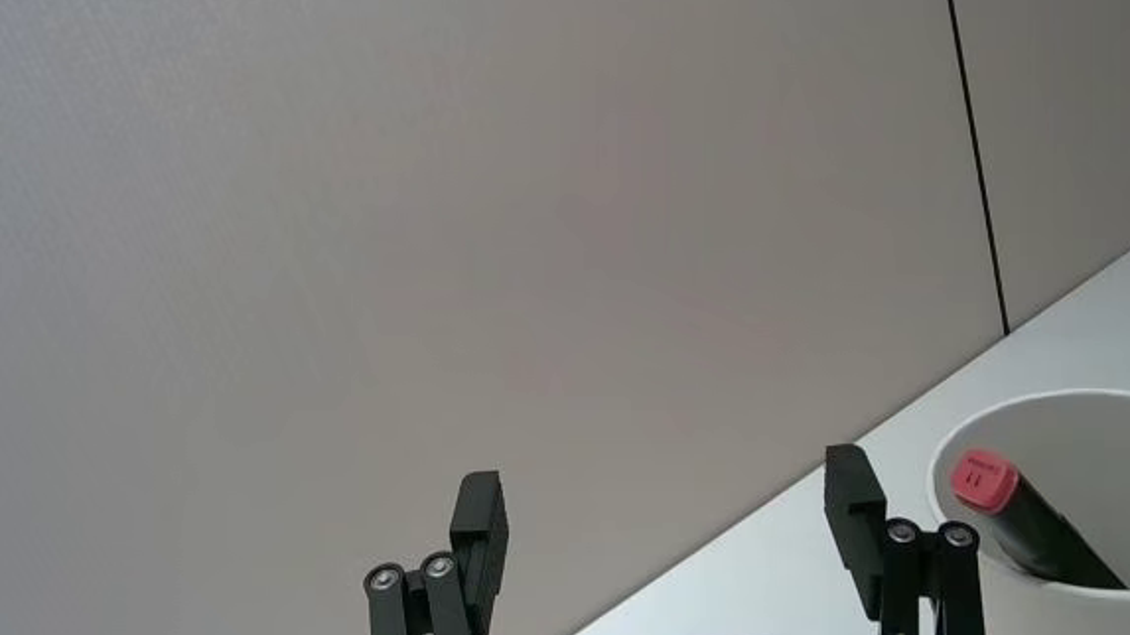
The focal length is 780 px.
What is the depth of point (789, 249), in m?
0.41
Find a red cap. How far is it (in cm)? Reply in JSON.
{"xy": [983, 480], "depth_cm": 18.0}
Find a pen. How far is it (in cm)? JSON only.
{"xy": [1036, 535], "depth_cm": 18.2}
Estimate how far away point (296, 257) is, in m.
0.29
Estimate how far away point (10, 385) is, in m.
0.25
